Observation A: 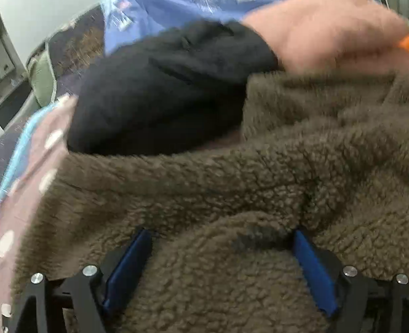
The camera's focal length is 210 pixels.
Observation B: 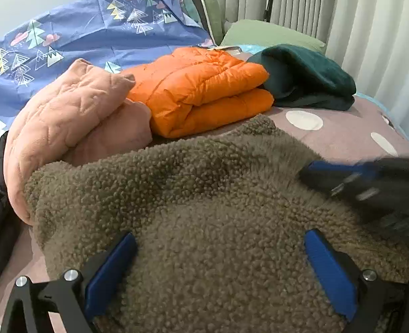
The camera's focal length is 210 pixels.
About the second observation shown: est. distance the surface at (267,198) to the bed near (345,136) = 24.8cm.
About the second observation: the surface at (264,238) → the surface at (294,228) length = 2.5cm.
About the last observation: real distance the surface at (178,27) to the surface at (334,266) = 113.7cm.
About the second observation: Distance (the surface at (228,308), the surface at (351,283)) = 6.5cm.
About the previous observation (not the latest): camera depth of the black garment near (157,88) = 21.5cm.
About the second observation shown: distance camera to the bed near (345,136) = 28.8cm.
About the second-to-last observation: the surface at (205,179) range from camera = 11.7cm.
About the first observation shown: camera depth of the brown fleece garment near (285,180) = 11.0cm.
